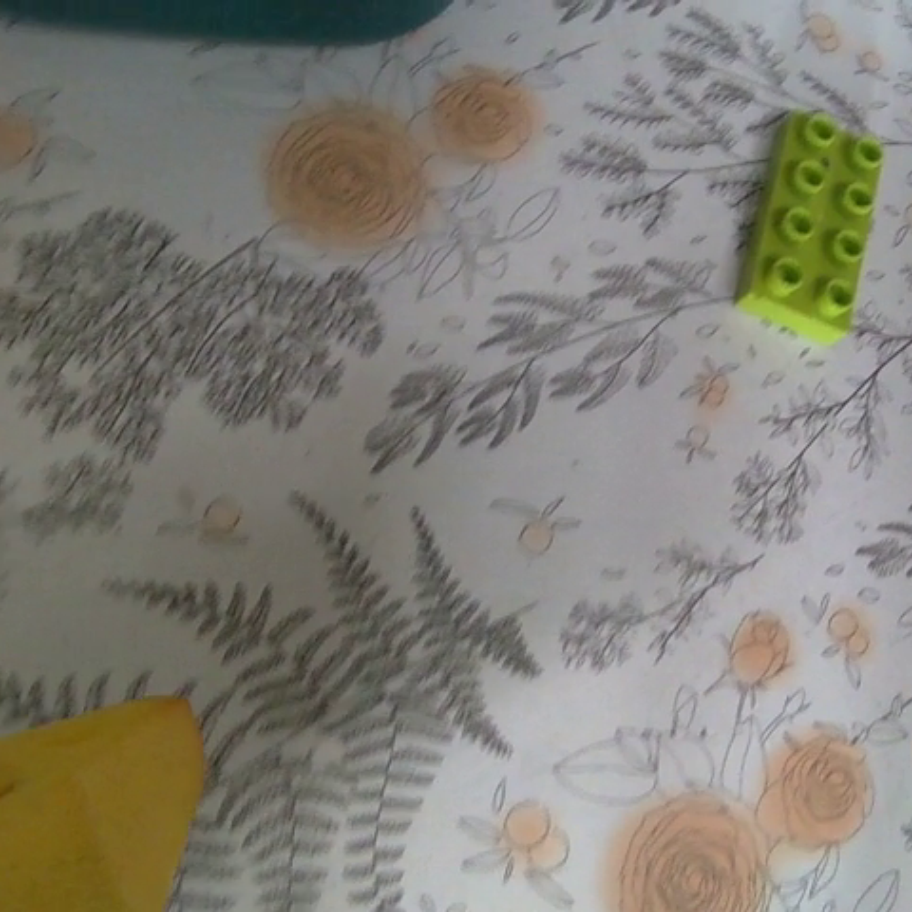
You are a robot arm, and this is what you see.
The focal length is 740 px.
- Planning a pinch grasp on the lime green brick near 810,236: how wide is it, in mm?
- 32 mm
